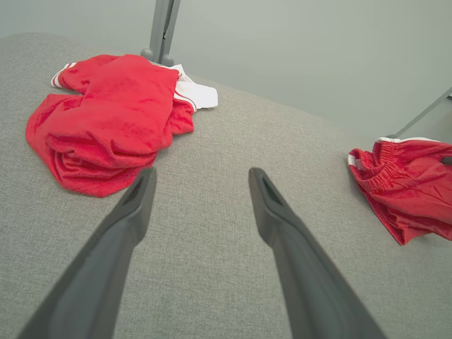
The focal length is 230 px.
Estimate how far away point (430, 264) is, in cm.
30.6
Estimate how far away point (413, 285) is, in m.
0.28
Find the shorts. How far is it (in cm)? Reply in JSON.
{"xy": [416, 193], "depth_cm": 30.4}
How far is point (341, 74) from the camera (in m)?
0.73
